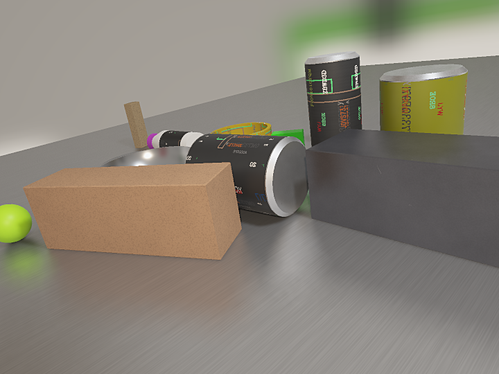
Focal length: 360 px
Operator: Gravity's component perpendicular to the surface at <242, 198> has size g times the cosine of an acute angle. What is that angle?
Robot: 72 degrees.
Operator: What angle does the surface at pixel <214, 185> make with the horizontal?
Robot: 90 degrees.
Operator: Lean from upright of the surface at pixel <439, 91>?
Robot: 0 degrees.
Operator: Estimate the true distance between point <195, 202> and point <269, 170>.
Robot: 7.0 centimeters.
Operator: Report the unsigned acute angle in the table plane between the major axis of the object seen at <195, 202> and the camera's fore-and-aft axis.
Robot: 68 degrees.
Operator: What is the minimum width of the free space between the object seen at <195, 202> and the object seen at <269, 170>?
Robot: 0.9 centimeters.
